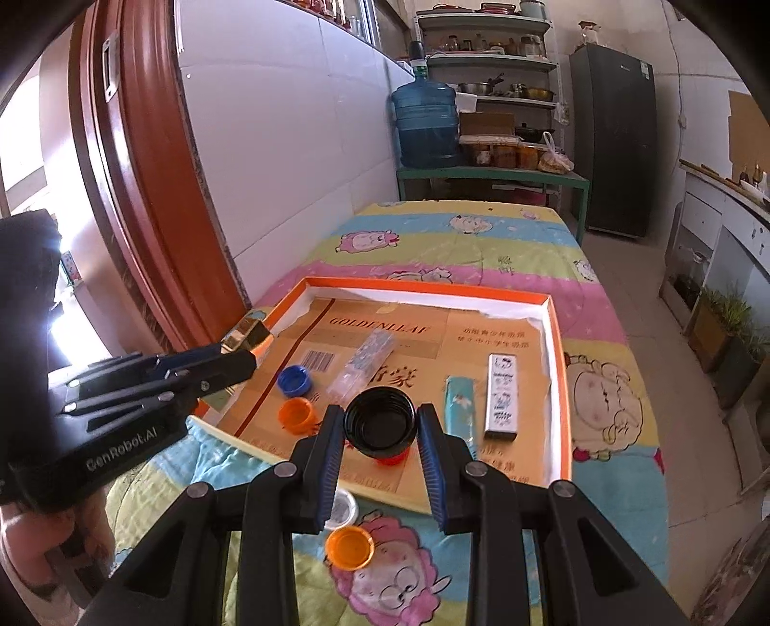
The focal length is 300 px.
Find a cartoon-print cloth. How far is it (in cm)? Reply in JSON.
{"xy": [481, 241], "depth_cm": 47.2}
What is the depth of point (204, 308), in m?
0.34
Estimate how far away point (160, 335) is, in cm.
43.5
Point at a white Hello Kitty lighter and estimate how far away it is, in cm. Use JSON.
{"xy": [502, 396], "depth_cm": 21.7}
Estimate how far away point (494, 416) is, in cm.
20.6
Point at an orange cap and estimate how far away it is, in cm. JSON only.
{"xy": [350, 548], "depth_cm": 15.5}
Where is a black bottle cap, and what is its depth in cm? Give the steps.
Position in the image: (380, 424)
Edges: (378, 386), (381, 460)
Size in the image = sqrt((381 - 378)^2 + (460 - 386)^2) = 74 px
True size ≈ 3.0 cm
Depth = focal length * true size / size in the image = 300 * 3.0 / 74 = 12.2 cm
